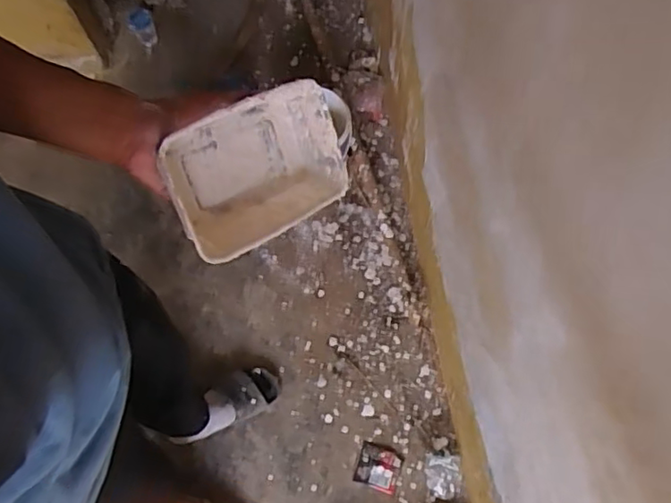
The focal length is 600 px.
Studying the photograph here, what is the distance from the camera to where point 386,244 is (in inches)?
56.94

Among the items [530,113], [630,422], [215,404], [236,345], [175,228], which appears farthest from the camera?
[175,228]

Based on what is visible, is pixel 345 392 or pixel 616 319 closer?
pixel 616 319

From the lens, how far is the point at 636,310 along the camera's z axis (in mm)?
515

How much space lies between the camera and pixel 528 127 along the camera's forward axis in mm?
671

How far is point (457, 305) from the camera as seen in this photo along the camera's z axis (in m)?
1.145

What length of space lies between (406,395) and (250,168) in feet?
2.946

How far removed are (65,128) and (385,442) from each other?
1.023 meters

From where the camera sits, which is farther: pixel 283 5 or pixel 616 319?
pixel 283 5

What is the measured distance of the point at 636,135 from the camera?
469 mm

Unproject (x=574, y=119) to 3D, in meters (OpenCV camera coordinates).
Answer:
(0.220, -0.121, 0.554)

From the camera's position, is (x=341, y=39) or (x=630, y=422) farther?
(x=341, y=39)

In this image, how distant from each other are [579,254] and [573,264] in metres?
0.022

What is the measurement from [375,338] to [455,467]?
326 millimetres

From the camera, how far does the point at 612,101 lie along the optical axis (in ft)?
1.614

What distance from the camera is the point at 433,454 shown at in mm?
1294

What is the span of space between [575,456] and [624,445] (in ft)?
0.398

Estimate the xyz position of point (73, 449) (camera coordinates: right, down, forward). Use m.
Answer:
(-0.227, 0.172, 0.524)

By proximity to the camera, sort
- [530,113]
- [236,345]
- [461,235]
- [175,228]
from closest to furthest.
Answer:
[530,113] < [461,235] < [236,345] < [175,228]

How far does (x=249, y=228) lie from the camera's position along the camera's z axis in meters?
0.574

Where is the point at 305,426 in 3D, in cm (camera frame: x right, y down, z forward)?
(-6.6, 38.8, 133.7)

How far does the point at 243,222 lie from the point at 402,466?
0.898 meters

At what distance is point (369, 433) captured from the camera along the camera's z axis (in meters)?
1.329
